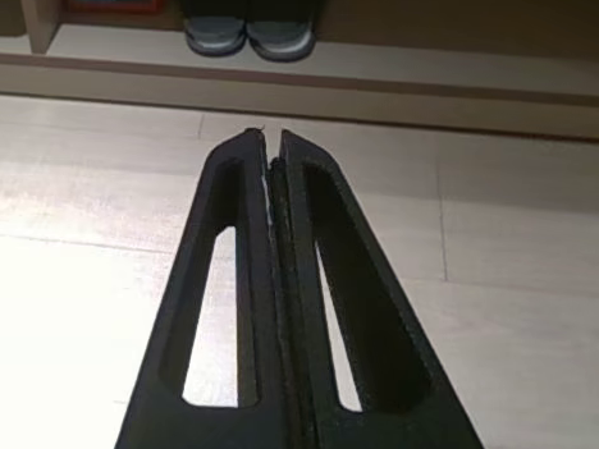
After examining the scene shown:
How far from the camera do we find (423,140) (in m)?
1.117

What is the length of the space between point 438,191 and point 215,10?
0.376 metres

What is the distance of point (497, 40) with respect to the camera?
45.21 inches

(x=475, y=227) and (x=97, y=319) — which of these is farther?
(x=475, y=227)

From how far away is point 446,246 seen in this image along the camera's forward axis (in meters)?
0.999

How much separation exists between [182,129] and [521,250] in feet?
1.474

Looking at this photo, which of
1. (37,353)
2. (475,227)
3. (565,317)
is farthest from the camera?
(475,227)

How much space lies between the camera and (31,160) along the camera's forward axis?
103.9cm

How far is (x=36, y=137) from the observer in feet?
3.506

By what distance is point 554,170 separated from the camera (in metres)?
1.097

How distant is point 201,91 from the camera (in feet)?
3.606

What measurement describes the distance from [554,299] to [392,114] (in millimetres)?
319

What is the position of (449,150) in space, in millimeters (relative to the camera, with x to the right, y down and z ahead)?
(192, -98, 1109)

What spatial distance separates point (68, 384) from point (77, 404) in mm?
26

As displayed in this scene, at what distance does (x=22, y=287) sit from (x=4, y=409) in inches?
6.01

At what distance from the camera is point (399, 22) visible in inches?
45.82

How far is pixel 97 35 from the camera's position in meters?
1.101

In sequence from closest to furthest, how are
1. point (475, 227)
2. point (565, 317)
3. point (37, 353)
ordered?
1. point (37, 353)
2. point (565, 317)
3. point (475, 227)

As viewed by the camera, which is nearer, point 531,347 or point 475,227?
point 531,347

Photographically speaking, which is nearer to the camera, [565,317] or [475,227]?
[565,317]

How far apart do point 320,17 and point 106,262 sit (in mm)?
470

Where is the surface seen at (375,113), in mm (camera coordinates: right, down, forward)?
(98, -148, 1118)

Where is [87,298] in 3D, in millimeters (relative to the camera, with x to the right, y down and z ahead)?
(-235, 82, 908)
